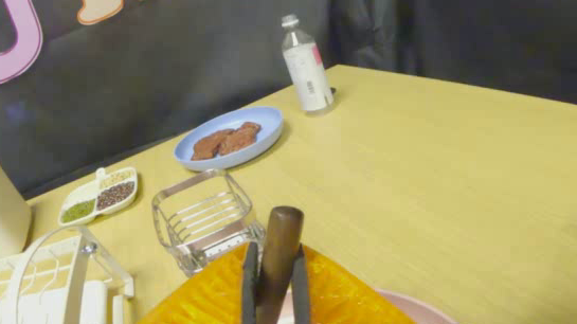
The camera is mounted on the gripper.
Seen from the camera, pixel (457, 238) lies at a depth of 27.7 centimetres.
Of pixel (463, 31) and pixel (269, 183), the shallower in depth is pixel (269, 183).
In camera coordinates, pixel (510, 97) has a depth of 45.5 centimetres.
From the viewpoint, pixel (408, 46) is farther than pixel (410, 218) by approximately 71.6 centimetres.
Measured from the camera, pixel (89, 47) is 71.2 centimetres away.
